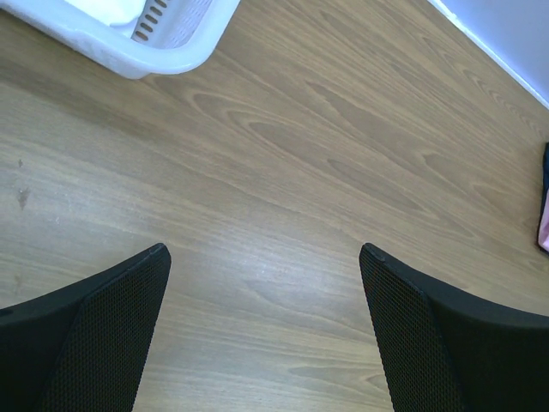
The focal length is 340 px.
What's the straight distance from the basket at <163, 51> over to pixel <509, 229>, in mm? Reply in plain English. Taking depth into account, the basket at <163, 51> and pixel <509, 229> are 549 millimeters apart.
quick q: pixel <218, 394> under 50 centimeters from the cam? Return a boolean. True
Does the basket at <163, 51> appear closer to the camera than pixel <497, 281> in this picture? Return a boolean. True
